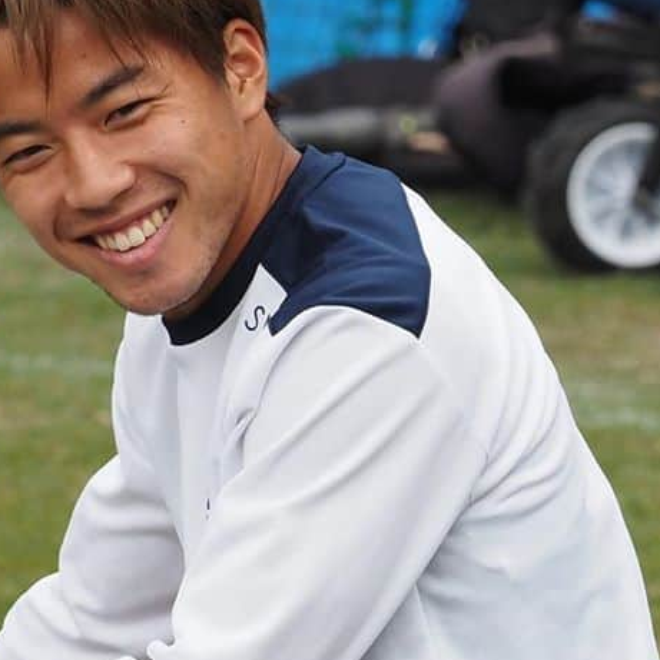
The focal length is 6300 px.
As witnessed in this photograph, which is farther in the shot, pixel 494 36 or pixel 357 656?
pixel 494 36

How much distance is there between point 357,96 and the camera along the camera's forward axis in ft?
71.0

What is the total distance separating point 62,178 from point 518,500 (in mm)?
484

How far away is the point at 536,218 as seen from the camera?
18.3 m

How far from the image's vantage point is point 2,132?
528 centimetres

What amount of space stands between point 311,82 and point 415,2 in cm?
223

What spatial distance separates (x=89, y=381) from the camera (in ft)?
50.7

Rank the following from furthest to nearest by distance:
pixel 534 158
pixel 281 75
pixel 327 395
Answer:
pixel 281 75 > pixel 534 158 > pixel 327 395

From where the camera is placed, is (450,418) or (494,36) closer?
(450,418)

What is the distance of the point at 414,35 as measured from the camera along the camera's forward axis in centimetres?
2396

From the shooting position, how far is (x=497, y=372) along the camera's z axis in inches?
199

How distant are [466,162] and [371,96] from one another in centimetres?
173

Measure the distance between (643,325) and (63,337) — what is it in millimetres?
1592

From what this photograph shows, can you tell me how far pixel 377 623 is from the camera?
496cm

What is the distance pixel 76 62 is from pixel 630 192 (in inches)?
521

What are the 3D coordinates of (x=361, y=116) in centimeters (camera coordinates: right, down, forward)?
(10, -71, 2096)

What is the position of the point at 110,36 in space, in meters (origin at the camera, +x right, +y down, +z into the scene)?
(-0.18, -0.24, 5.15)

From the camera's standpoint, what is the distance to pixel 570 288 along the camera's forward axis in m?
18.0

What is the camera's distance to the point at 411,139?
67.7 feet

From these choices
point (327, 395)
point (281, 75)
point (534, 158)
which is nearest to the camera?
point (327, 395)

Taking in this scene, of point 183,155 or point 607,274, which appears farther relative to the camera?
point 607,274

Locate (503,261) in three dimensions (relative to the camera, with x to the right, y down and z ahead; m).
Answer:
(0.52, -0.21, 18.99)

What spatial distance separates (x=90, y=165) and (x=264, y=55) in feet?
0.82
